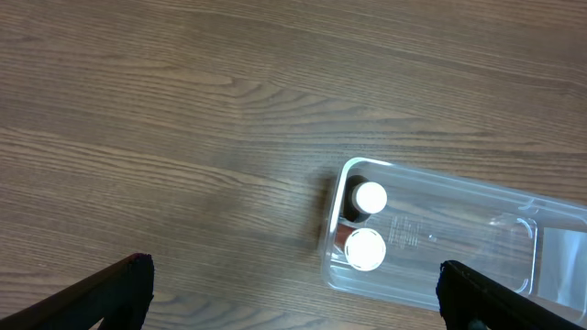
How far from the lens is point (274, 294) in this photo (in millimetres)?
368

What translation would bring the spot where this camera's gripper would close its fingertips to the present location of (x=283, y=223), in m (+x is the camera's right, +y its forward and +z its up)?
(-0.013, 0.285, -0.039)

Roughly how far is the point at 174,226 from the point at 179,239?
17 mm

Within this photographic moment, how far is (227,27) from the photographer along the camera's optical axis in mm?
406

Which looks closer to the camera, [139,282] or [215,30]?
[139,282]

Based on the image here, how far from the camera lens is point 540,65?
0.443m

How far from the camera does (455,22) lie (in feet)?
1.440

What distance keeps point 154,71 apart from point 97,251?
236mm

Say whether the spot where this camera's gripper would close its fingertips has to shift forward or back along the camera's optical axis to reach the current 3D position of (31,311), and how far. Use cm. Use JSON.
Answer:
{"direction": "back", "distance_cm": 3.7}

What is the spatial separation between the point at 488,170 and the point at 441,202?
85 mm

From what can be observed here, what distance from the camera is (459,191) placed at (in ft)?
1.141

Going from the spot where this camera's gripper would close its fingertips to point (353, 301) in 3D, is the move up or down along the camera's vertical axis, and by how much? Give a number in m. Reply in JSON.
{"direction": "down", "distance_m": 0.138}

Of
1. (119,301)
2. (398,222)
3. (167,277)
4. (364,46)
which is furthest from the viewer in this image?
(364,46)

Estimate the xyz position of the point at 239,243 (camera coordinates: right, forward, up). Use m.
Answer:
(-0.069, 0.372, -0.097)

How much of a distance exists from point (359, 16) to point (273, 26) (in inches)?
4.93

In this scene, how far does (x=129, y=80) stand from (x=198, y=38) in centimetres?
10.5

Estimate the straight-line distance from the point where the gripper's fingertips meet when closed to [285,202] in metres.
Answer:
0.289

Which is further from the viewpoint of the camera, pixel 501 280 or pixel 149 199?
pixel 501 280

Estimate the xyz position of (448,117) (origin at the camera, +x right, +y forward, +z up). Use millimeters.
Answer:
(217, 419, 68)

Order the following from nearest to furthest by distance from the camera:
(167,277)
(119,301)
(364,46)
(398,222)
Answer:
1. (119,301)
2. (167,277)
3. (398,222)
4. (364,46)

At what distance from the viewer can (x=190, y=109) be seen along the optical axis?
38.7cm

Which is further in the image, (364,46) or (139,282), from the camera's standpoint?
(364,46)

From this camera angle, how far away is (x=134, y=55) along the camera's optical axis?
1.278 feet

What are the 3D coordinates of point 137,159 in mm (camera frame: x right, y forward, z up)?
(-199, 373, 7)

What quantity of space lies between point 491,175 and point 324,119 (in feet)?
0.813

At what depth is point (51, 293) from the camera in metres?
0.346

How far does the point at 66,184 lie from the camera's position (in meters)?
0.362
